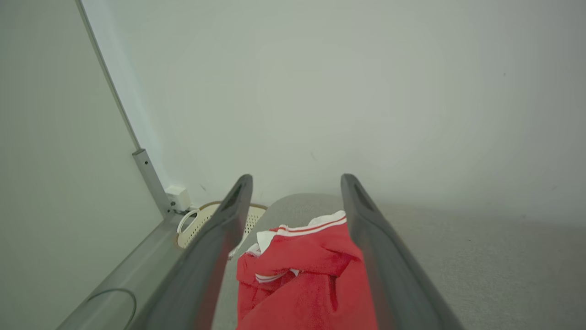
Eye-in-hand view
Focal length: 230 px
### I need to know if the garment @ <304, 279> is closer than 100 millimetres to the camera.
No

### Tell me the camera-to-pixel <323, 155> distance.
590 millimetres

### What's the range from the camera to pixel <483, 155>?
455 millimetres

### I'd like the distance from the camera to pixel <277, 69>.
539 millimetres

